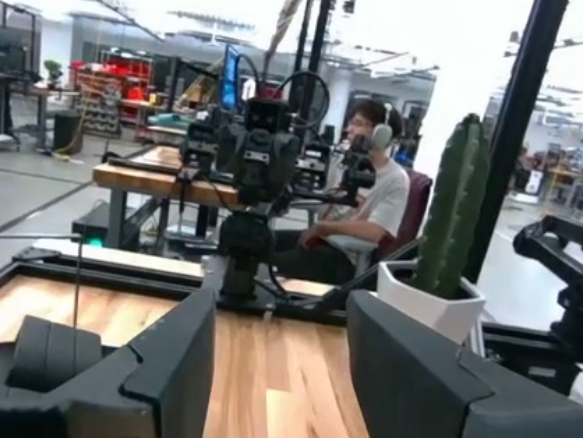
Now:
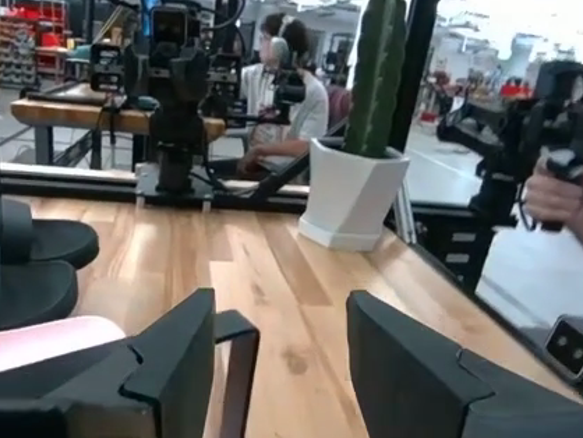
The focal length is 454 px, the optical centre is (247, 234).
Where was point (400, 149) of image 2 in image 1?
[475, 279]
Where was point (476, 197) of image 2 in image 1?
[557, 326]
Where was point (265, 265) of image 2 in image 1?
[323, 401]
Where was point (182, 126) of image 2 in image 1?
[251, 236]
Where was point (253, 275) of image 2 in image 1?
[309, 413]
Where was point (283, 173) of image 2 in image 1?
[348, 288]
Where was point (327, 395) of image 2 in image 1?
out of view
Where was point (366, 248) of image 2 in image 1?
hidden
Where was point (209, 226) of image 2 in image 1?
[269, 341]
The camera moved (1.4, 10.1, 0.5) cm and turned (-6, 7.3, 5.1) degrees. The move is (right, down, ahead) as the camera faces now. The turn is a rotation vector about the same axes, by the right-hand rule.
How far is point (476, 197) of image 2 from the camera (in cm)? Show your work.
In image 1: (557, 326)
Lens distortion: small
Corrected for the turn = (557, 326) rotated by (6, -7.3, -5.1) degrees = (480, 250)
Disparity in y = 250 − 197 = 53 px
Pixels from centre = 250 − 234 = 16 px
Depth = (focal length × move down − pixels from centre × move ahead) / disparity = (454 × 10.1 − 16 × 0.5) / 53 = (4585.4 − 8) / 53 = 4577.4 / 53 = 86.4 cm
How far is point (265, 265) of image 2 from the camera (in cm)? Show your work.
In image 1: (323, 401)
Lens distortion: small
Corrected for the turn = (323, 401) rotated by (6, -7.3, -5.1) degrees = (275, 342)
Disparity in y = 342 − 265 = 77 px
Pixels from centre = 342 − 234 = 108 px
Depth = (focal length × move down − pixels from centre × move ahead) / disparity = (454 × 10.1 − 108 × 0.5) / 77 = (4585.4 − 54) / 77 = 4531.4 / 77 = 58.8 cm
